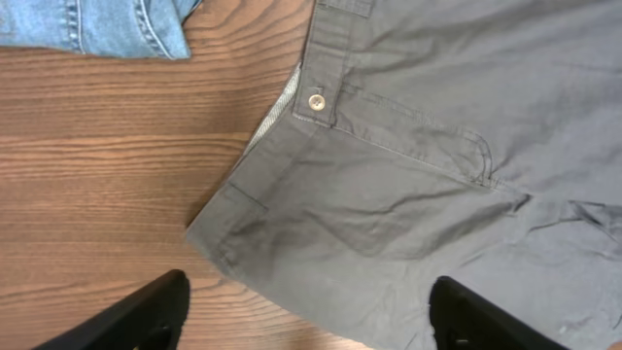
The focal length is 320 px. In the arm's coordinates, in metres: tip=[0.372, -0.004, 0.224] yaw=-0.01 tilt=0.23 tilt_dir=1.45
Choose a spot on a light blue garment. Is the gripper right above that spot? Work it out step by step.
Light blue garment: pixel (121, 28)
Going straight down, the gripper lands at: (305, 156)
Gap right in the image ≈ -0.151 m
Gap up in the image ≈ 0.110 m
Image right, in the arm's axes = (cos(yaw), sin(yaw)) = (cos(-0.01), sin(-0.01)) = (1.000, -0.010)
Image up, in the arm's axes = (-sin(yaw), cos(yaw)) = (0.010, 1.000)
Move = gap right × image right + gap up × image up = -0.151 × (1.000, -0.010) + 0.110 × (0.010, 1.000) = (-0.150, 0.112) m
New position = tip + move = (0.372, -0.004) + (-0.150, 0.112) = (0.222, 0.108) m
Distance to move = √((-0.150)² + 0.112²) = 0.187 m
Lined up (within 0.02 m)? 0.187 ≥ 0.02, so no
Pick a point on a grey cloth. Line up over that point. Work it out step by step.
Grey cloth: pixel (445, 176)
Going straight down, the gripper lands at: (305, 156)
Gap right in the image ≈ 0.148 m
Gap up in the image ≈ -0.021 m
Image right, in the arm's axes = (cos(yaw), sin(yaw)) = (cos(-0.01), sin(-0.01)) = (1.000, -0.010)
Image up, in the arm's axes = (-sin(yaw), cos(yaw)) = (0.010, 1.000)
Move = gap right × image right + gap up × image up = 0.148 × (1.000, -0.010) + (-0.021) × (0.010, 1.000) = (0.148, -0.022) m
New position = tip + move = (0.372, -0.004) + (0.148, -0.022) = (0.520, -0.026) m
Distance to move = √(0.148² + (-0.022)²) = 0.150 m
Lined up before moving (within 0.02 m)? 0.150 ≥ 0.02, so no
